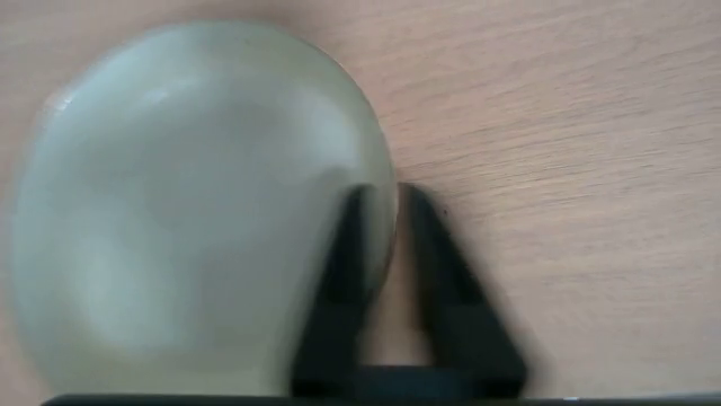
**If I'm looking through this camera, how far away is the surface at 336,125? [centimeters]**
14.5 cm

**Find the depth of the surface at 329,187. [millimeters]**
148 mm

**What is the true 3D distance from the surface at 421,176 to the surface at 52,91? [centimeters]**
17.1 cm

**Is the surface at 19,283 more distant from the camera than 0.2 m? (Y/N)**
N

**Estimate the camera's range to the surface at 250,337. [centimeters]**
14.9 cm

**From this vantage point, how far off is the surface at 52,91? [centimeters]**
16.8 cm

